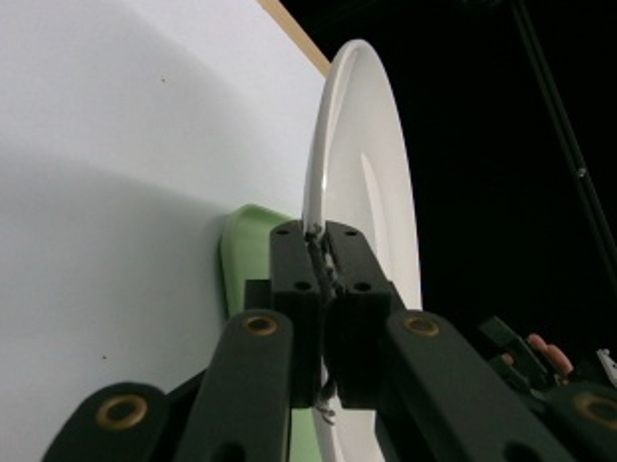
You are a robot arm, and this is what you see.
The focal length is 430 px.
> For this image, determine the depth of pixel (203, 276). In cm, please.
23.0 centimetres
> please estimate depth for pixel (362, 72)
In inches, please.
8.3 inches
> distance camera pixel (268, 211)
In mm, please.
295 millimetres
